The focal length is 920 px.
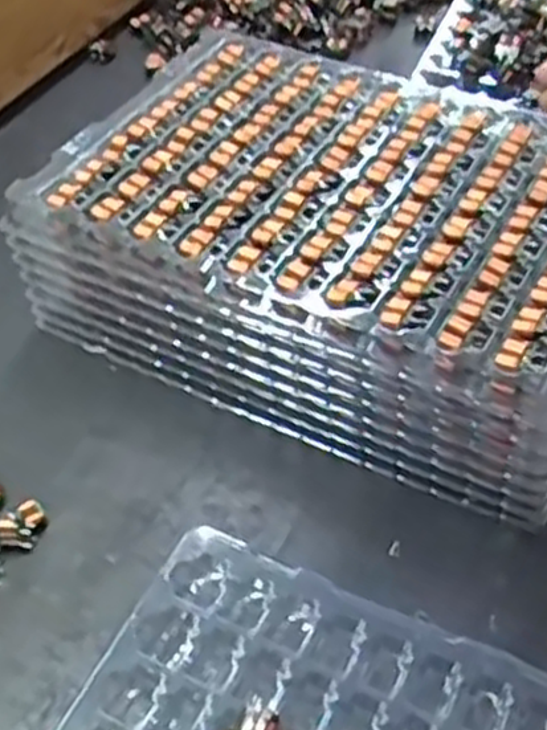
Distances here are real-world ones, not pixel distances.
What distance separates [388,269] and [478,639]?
19.4cm

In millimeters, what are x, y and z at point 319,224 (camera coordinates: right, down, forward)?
(26, -79, 522)

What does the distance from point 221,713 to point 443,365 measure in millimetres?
193

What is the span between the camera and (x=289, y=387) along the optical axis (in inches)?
20.09

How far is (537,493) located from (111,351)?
10.52 inches

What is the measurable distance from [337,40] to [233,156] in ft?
1.09

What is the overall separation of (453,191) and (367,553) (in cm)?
21.6

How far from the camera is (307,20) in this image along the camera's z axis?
84.3 centimetres

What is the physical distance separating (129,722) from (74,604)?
0.07 m

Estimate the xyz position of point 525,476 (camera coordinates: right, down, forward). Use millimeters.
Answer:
(127, 56, 461)

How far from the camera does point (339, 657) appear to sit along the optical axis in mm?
434

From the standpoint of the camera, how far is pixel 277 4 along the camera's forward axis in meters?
0.84

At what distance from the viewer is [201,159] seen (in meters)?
0.57

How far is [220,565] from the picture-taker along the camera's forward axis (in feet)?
1.51

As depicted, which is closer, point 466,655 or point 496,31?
point 466,655

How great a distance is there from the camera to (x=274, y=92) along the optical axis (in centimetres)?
62.3

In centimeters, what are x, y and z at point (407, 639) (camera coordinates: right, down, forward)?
(6.3, 13.0, 43.4)

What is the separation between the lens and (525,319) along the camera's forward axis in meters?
0.46

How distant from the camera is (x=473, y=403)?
1.482 feet

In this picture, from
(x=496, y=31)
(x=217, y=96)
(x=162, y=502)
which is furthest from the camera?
(x=496, y=31)

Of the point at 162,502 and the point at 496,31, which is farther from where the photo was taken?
the point at 496,31

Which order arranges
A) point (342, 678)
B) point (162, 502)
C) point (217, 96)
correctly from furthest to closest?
1. point (217, 96)
2. point (162, 502)
3. point (342, 678)
